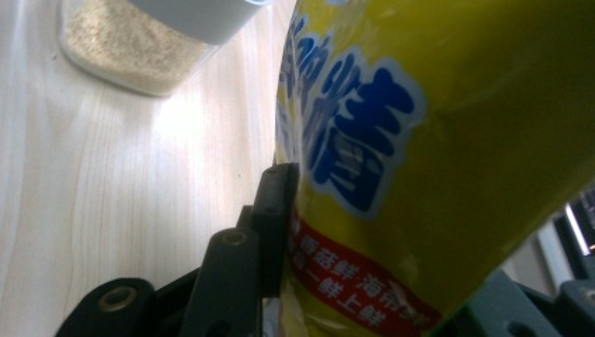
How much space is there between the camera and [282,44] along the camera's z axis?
34.1 cm

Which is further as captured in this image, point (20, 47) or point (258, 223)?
point (20, 47)

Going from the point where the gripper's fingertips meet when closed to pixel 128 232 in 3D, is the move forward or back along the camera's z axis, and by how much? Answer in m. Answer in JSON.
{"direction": "forward", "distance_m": 0.057}

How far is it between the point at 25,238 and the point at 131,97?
9.6 cm

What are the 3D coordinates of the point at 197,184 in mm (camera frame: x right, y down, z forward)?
(-68, 11, 209)

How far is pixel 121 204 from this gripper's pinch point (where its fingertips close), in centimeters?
12.3

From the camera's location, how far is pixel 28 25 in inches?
6.40

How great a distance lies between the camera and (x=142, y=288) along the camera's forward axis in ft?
0.199

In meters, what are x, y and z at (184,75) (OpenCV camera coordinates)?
(-0.073, -0.061, 0.198)

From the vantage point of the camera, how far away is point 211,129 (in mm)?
232

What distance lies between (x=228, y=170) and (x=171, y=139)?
0.154 feet

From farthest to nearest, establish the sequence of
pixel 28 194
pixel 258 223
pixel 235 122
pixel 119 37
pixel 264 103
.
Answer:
pixel 264 103, pixel 235 122, pixel 119 37, pixel 28 194, pixel 258 223

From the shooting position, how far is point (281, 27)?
1.148 ft

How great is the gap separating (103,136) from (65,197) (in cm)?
3.9

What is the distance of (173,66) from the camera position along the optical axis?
185 mm

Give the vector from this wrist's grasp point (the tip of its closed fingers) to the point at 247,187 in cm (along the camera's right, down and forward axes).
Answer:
(-4.8, 0.9, 12.9)

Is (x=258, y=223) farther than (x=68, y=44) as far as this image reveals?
No

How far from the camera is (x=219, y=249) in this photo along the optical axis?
0.228ft

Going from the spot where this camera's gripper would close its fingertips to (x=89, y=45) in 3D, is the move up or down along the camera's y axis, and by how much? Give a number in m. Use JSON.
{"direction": "up", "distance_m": 0.075}

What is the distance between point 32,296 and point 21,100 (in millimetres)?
94

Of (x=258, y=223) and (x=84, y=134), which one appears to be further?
(x=84, y=134)

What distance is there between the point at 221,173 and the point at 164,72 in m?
0.079

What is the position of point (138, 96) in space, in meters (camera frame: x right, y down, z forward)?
(-0.102, -0.047, 0.196)

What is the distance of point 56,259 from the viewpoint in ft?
0.469

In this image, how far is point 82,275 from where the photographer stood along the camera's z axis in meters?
0.148

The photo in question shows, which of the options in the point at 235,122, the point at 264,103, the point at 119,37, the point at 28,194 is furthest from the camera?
the point at 264,103
